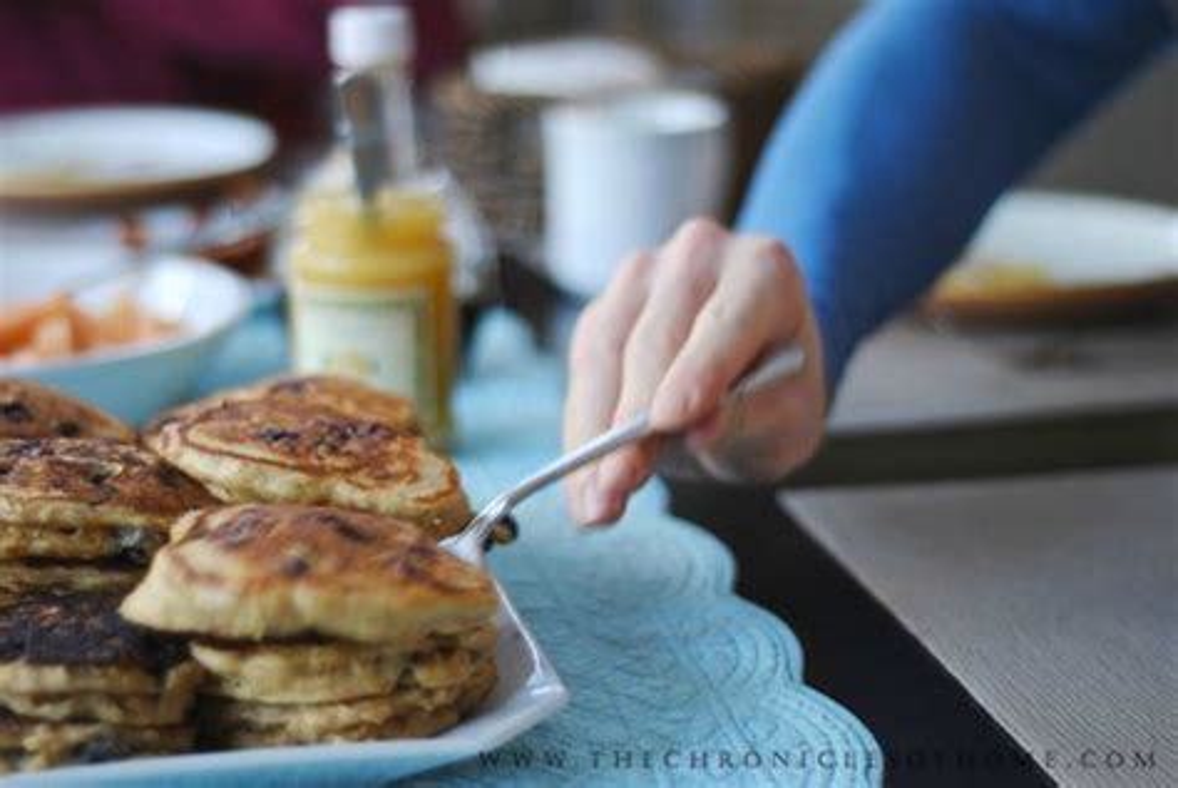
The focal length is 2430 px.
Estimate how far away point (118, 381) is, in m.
0.947
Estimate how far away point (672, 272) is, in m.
0.839
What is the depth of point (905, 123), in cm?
102.4
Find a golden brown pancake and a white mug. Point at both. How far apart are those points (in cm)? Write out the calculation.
Golden brown pancake: at (306, 580), depth ≈ 65.6 cm
White mug: at (627, 177), depth ≈ 121.5 cm
Difference in the image plane ≈ 18.5 cm
Depth difference = 121.5 − 65.6 = 55.9 cm
Total distance = √(difference in the image plane² + depth difference²) = √(18.5² + 55.9²) = 58.9 cm
